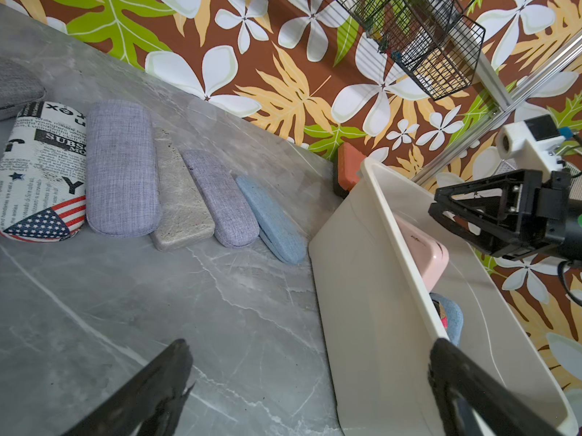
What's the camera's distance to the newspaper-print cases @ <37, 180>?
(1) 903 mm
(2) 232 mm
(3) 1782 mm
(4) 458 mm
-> (2) 232 mm
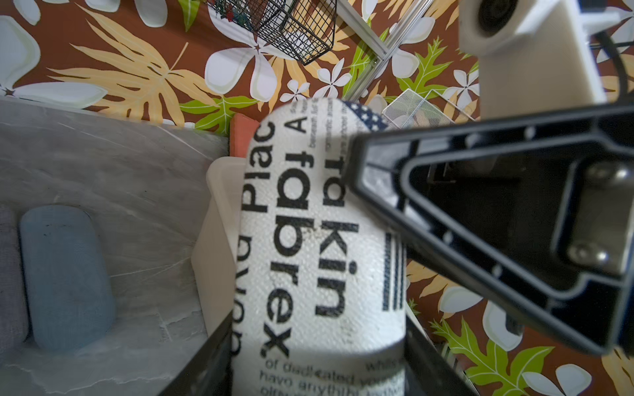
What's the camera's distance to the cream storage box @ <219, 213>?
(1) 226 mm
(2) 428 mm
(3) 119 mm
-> (1) 226 mm
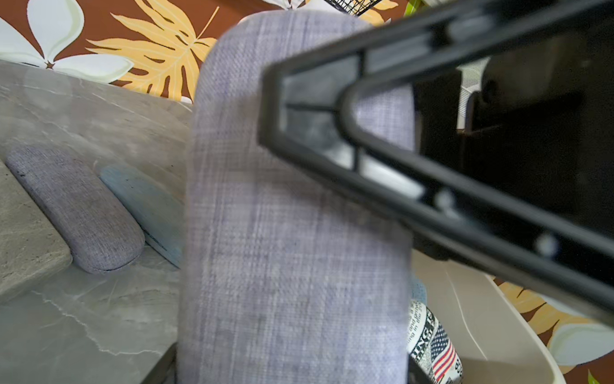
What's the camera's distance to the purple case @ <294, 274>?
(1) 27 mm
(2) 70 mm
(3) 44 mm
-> (2) 70 mm
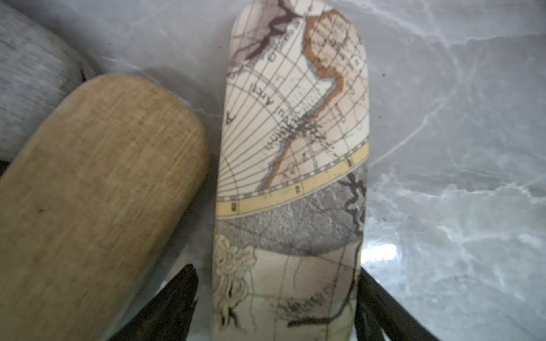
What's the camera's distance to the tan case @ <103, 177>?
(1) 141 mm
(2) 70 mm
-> (2) 70 mm
